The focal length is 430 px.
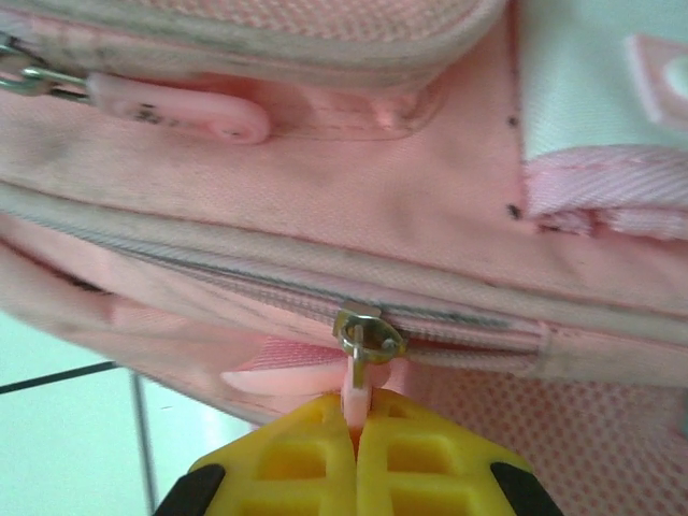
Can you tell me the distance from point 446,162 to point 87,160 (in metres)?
0.068

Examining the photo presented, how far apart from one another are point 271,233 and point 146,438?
16.4 centimetres

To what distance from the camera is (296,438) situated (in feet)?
0.237

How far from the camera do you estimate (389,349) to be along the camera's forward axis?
7.4 cm

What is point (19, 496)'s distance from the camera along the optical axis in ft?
0.653

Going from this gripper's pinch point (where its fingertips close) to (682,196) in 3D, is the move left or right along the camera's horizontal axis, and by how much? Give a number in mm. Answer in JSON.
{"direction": "right", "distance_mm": 52}

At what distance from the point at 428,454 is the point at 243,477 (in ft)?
0.100

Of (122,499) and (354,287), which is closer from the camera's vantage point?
(354,287)

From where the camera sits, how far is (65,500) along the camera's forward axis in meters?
0.194

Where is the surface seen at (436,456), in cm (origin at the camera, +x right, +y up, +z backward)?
(1.6, -3.2, -7.1)

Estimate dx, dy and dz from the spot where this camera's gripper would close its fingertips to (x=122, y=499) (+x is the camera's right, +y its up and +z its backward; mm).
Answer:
(-102, -73, -97)

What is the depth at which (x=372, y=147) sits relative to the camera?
0.080 m

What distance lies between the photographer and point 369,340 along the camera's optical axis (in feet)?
0.243

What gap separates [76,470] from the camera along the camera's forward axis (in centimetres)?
19.5

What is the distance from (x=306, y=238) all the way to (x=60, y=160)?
50mm

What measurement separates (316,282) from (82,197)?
46 millimetres

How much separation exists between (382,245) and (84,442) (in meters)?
0.198

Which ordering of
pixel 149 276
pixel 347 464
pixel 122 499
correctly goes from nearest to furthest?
pixel 347 464 → pixel 149 276 → pixel 122 499

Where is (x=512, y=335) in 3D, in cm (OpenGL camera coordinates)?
(2.9, -1.3, -7.2)

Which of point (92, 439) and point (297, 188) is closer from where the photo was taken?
point (297, 188)

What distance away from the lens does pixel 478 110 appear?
82 mm

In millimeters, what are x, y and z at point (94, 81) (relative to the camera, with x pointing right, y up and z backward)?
(-41, 30, -69)

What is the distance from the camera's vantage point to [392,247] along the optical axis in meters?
0.072

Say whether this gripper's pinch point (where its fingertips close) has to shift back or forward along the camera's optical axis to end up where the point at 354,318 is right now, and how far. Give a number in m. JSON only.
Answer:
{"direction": "back", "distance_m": 0.021}

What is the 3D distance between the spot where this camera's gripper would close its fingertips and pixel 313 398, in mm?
10

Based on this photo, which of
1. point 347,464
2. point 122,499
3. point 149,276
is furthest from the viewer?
point 122,499

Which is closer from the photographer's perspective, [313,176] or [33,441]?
[313,176]
